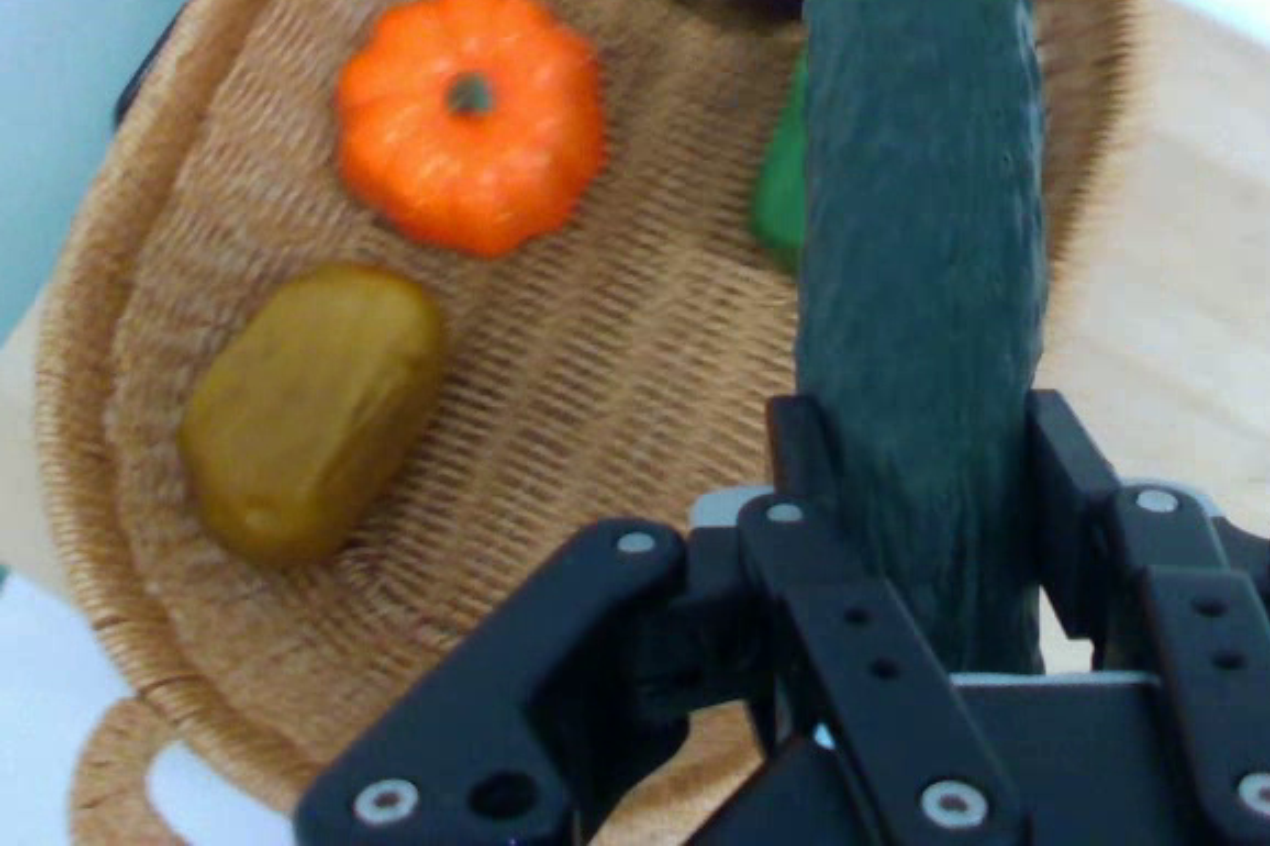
Q: Give the pixel coordinates of the pumpkin.
A: <471, 117>
Q: Locate the cucumber with one point.
A: <917, 231>
Q: how wide the potato is?
A: 2.4 in, roughly.
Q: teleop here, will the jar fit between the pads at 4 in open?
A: This image doesn't seem to have a jar in it.
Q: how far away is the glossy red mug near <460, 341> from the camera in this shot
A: I can't see the glossy red mug here.
